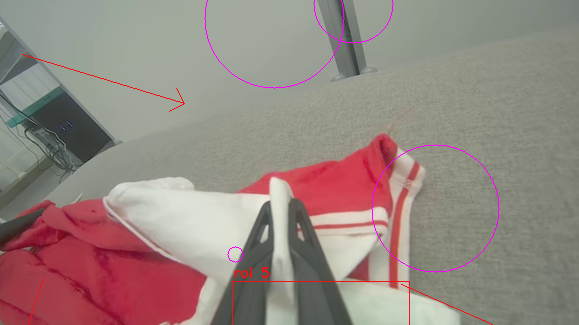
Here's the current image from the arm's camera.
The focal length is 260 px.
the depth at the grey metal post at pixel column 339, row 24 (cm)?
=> 59.6
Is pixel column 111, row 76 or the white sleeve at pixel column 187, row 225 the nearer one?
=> white sleeve at pixel column 187, row 225
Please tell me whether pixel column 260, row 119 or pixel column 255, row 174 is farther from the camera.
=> pixel column 260, row 119
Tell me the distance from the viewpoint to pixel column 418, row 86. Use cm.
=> 24.7
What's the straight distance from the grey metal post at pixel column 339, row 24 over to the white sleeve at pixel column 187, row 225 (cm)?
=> 59.9
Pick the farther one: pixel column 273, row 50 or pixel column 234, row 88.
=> pixel column 234, row 88
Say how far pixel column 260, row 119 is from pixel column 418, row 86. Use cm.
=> 17.5
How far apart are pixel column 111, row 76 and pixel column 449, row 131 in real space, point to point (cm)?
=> 104.1
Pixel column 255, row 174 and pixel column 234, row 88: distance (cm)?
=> 60.4
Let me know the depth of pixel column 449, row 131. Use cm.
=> 18.1
